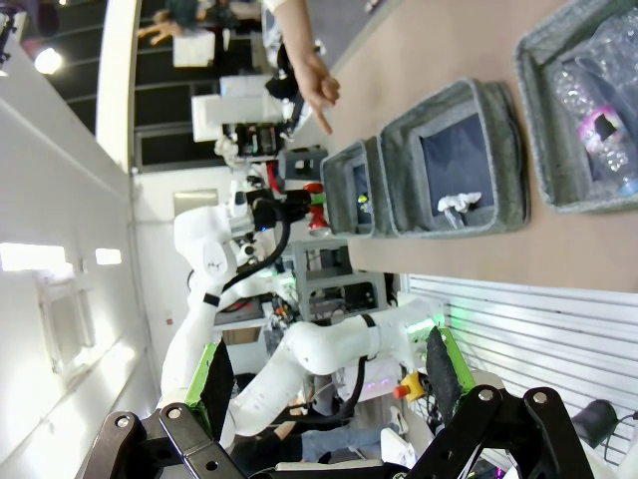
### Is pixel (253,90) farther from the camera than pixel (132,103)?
no

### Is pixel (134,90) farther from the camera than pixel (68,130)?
yes

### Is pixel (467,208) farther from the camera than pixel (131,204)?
no

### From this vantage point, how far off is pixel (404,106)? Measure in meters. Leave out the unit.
0.73

